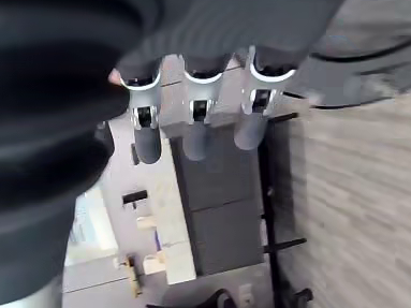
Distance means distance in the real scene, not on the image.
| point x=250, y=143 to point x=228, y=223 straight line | 1.6 m |
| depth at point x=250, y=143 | 0.2 m |
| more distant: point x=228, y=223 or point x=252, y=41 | Point x=228, y=223 |
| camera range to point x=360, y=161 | 1.4 m |
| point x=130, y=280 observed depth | 2.0 m |
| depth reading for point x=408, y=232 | 1.3 m |
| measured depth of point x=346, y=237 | 1.6 m |
